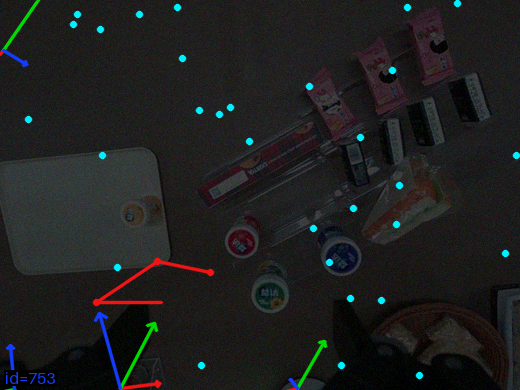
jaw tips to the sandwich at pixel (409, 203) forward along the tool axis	0.26 m
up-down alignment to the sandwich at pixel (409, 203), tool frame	0.01 m up
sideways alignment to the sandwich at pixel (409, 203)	0.20 m to the right
